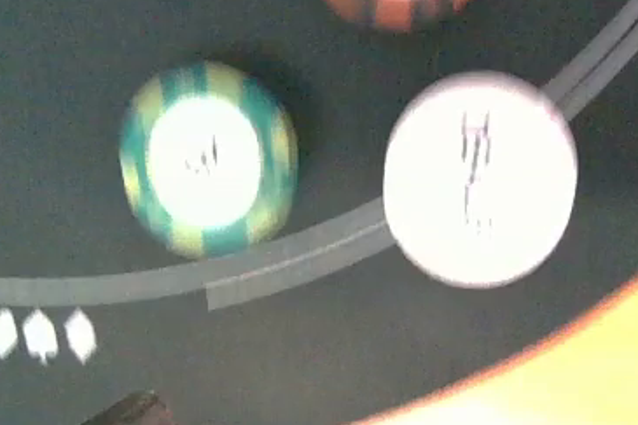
**Question:** Determine whether the white dealer disc near 483,154 is wider than 2.8 cm.
(1) Yes (2) No
**Answer:** 1

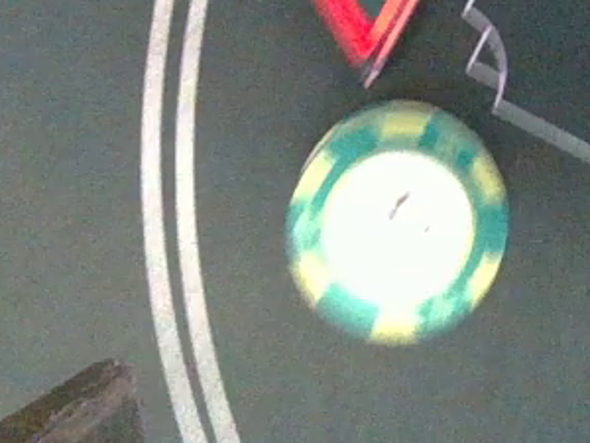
**Question:** Determine whether the green chip is wider than 2 cm.
(1) No (2) Yes
**Answer:** 2

